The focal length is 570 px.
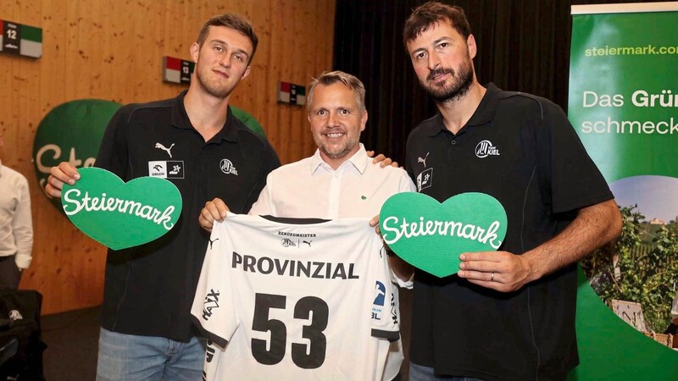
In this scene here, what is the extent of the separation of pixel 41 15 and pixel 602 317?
5.05 metres

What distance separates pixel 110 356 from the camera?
2055 millimetres

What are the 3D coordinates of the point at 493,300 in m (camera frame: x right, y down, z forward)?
(0.48, 0.34, 1.77)

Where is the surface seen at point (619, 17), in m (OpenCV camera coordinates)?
(1.47, -0.91, 3.01)

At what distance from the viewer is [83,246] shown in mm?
5570

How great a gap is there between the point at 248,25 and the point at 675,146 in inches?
87.6

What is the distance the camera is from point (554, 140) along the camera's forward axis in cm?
173

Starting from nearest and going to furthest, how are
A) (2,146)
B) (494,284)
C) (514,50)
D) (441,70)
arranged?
1. (494,284)
2. (441,70)
3. (2,146)
4. (514,50)

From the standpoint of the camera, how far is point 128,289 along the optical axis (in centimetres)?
209

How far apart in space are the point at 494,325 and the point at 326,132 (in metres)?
0.90

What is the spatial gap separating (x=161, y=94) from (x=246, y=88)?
4.31 ft

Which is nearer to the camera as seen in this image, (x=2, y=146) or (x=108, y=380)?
(x=108, y=380)

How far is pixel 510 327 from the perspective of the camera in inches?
69.2

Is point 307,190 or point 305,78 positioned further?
point 305,78

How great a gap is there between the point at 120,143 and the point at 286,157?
591 cm

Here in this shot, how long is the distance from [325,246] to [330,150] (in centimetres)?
37

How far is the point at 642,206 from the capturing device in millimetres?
3016

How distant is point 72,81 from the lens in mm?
5367

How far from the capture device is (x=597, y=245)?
1.68 m

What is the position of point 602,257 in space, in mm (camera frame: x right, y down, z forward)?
(1429, 366, 3111)

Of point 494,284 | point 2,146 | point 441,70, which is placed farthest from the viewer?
point 2,146

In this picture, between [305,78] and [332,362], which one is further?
[305,78]

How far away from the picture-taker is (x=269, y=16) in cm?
752
